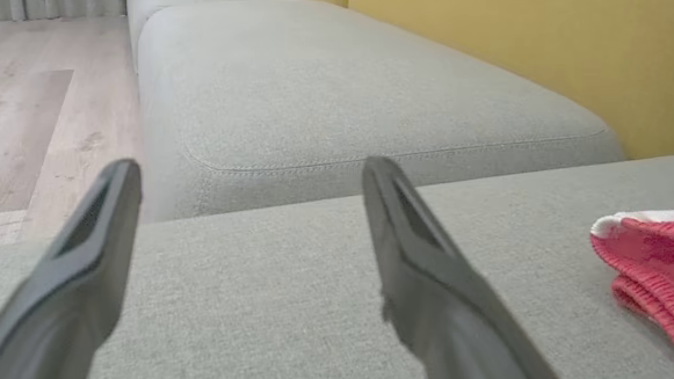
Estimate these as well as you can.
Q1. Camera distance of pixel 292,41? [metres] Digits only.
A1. 0.981

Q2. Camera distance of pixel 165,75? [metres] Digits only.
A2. 0.891

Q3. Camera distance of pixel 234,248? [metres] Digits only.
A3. 0.364

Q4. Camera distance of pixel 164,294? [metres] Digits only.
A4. 0.312

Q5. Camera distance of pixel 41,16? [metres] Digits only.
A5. 3.108

